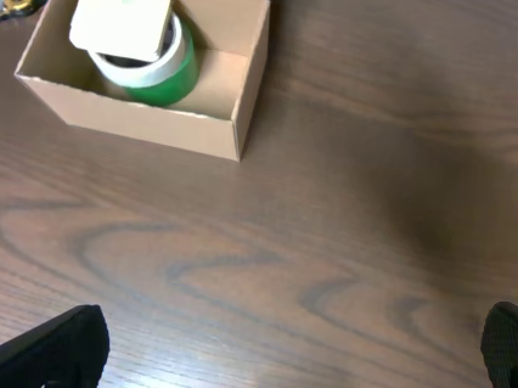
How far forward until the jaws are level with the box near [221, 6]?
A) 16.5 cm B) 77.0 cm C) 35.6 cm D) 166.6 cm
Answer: C
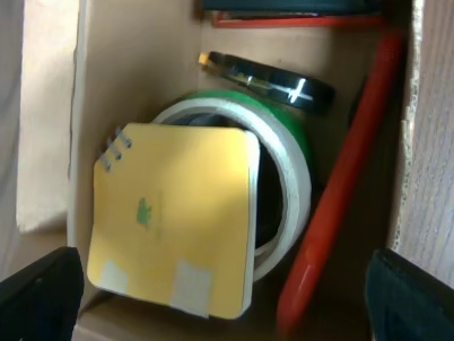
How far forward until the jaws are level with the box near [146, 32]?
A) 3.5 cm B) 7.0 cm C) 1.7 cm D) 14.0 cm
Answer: D
